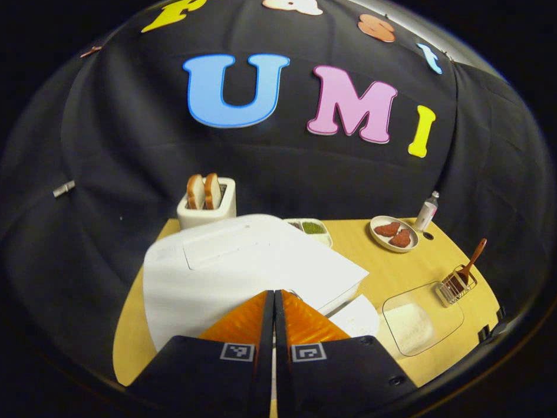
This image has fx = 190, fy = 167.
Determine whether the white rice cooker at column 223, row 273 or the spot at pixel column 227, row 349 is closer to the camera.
spot at pixel column 227, row 349
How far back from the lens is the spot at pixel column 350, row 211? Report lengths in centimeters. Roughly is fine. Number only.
75
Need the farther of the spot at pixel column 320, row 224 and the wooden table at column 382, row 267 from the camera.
spot at pixel column 320, row 224
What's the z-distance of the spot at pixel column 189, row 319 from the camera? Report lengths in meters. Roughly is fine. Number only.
0.13
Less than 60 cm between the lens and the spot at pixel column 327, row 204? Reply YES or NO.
NO.
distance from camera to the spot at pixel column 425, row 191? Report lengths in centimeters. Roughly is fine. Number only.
79
